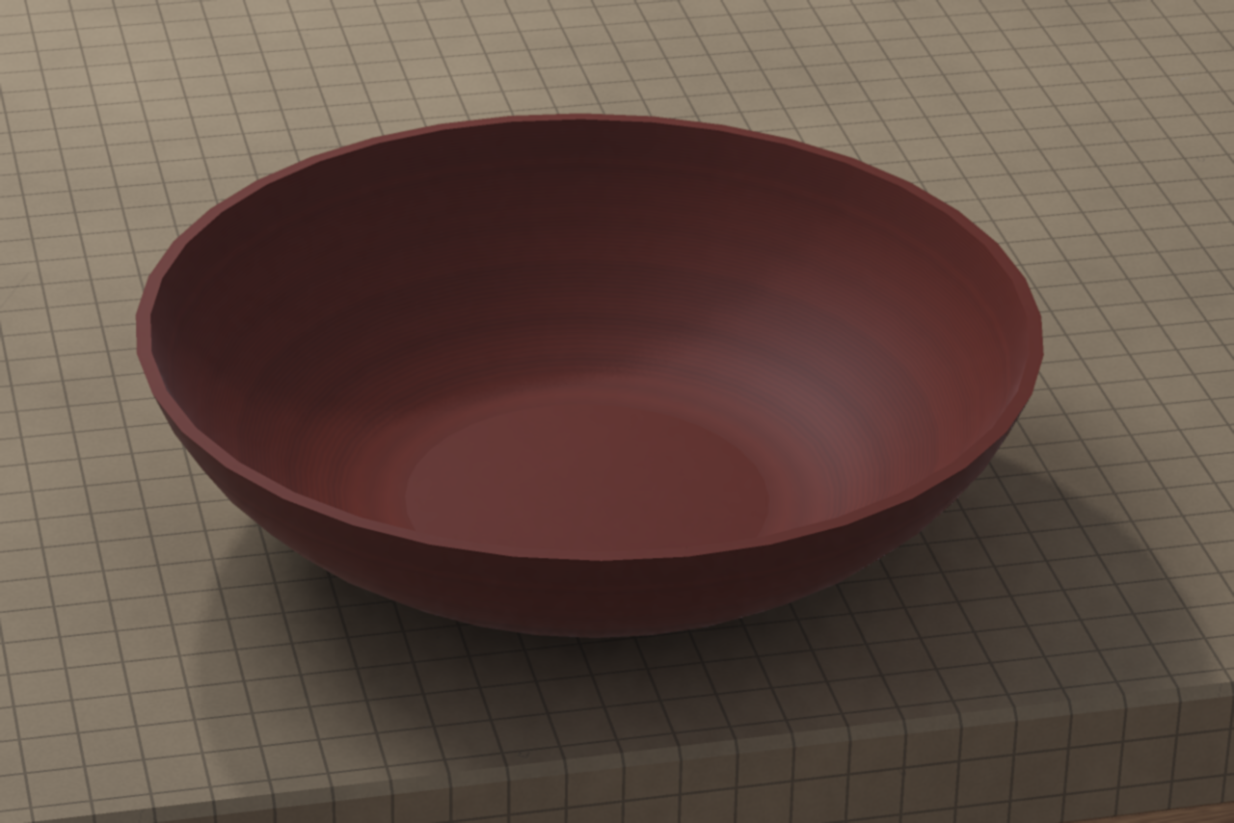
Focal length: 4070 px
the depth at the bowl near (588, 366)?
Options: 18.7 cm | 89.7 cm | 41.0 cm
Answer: 89.7 cm
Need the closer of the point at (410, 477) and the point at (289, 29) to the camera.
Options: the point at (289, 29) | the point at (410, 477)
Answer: the point at (410, 477)
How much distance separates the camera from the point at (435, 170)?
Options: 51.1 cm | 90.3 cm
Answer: 90.3 cm
